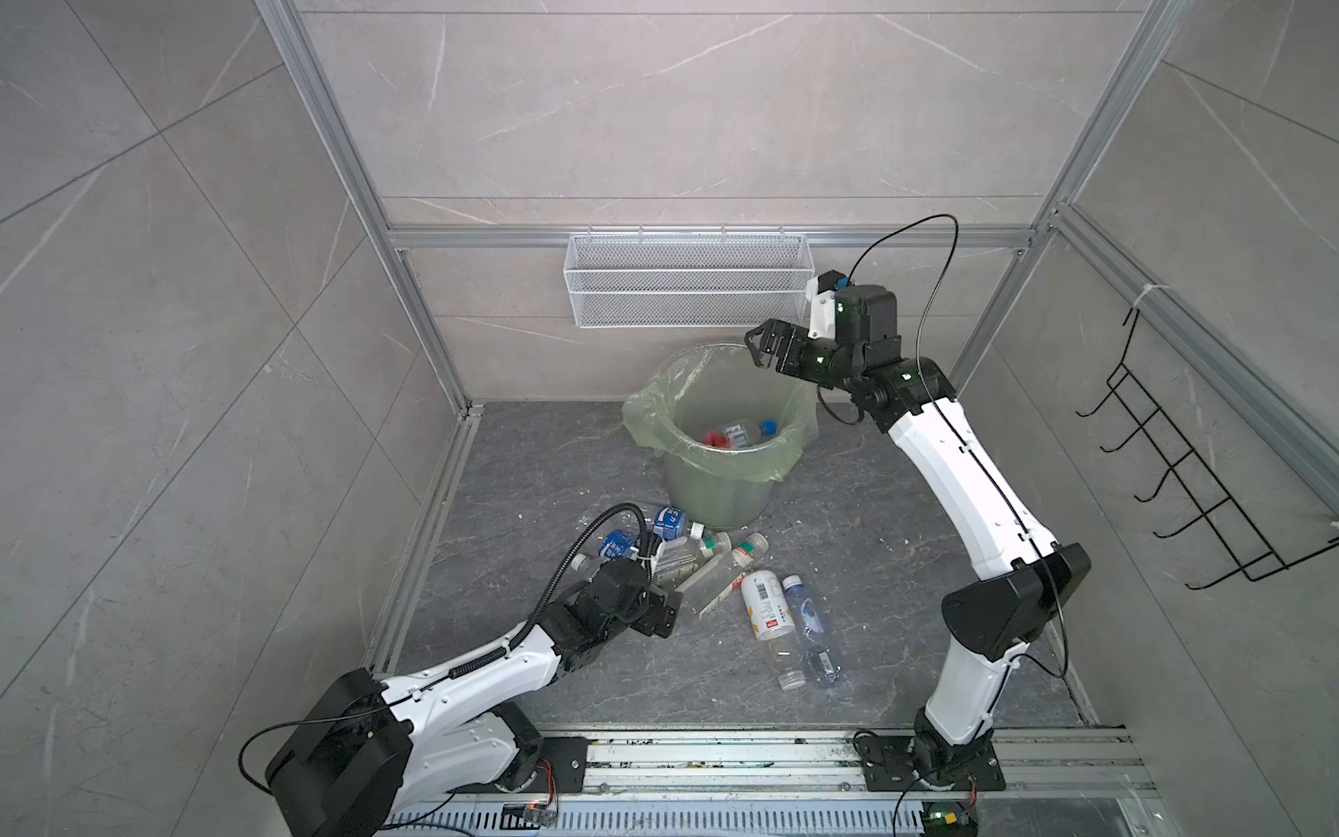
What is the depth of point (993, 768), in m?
0.746
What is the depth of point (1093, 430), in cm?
85.4
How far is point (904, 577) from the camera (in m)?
0.950
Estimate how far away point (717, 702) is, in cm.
81.2
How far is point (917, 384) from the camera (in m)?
0.540
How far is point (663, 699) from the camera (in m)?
0.815
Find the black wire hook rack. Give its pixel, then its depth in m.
(1125, 387), 0.770 m
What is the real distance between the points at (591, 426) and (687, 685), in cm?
60.5
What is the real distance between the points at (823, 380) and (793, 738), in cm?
55.3
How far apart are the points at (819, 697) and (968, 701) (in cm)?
27.7
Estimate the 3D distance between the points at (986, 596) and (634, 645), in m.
0.570
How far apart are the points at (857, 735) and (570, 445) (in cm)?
78.0
